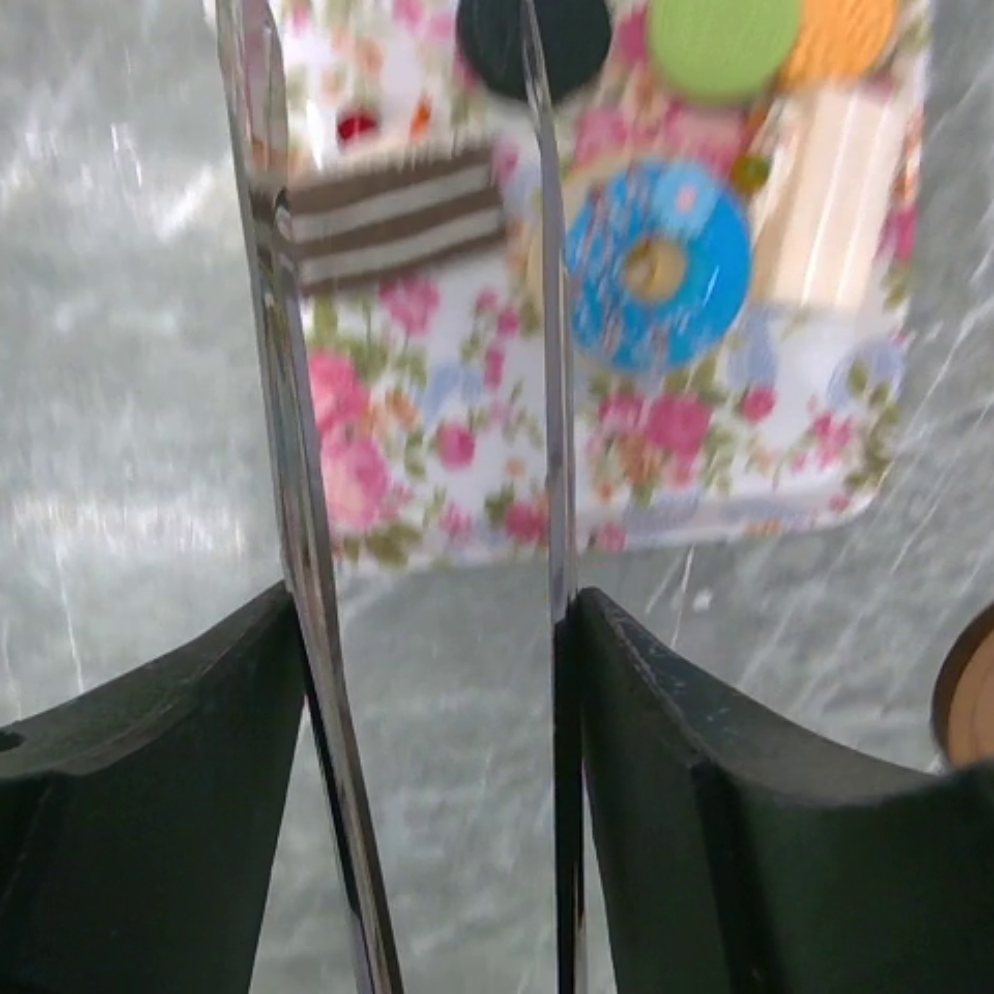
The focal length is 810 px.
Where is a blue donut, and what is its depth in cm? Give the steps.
Pixel: (671, 201)
Edge pixels: (658, 160), (658, 371)
Size in pixels = 371 - 160 = 211 px
Real size ≈ 6.1 cm
Depth = focal length * real size / size in pixels = 810 * 6.1 / 211 = 23.4 cm
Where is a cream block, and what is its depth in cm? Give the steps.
Pixel: (819, 232)
Edge pixels: (798, 308), (854, 89)
Size in pixels = sqrt((854 - 798)^2 + (308 - 89)^2) = 226 px
Real size ≈ 6.5 cm
Depth = focal length * real size / size in pixels = 810 * 6.5 / 226 = 23.3 cm
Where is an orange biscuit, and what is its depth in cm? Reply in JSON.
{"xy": [841, 42], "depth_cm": 25.0}
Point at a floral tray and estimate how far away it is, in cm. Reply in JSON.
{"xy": [763, 440], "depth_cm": 29.5}
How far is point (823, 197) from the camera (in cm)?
24.6
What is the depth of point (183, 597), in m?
0.284
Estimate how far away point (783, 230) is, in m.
0.249
